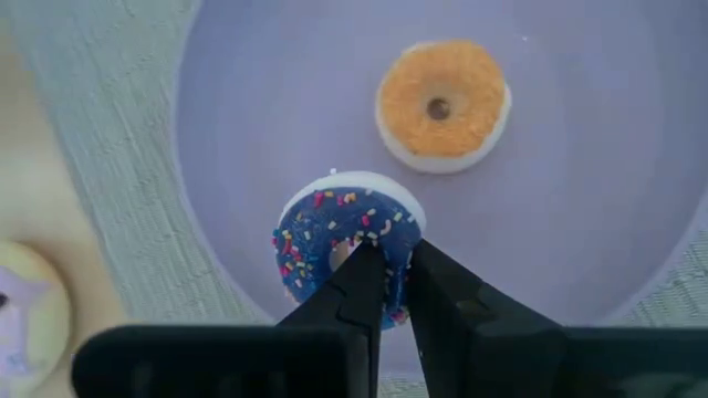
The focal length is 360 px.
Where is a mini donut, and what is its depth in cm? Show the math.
Pixel: (444, 95)
Opposite edges: (375, 106), (510, 106)
Span in the image = 510 − 375 = 135 px
Physical span ≈ 4.9 cm
Depth = focal length × physical span ÷ span in the image = 360 × 4.9 ÷ 135 = 13.1 cm
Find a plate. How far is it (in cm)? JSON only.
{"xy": [564, 219], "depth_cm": 14.0}
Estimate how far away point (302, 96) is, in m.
0.16
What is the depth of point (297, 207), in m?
0.10
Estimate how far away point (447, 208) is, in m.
0.15
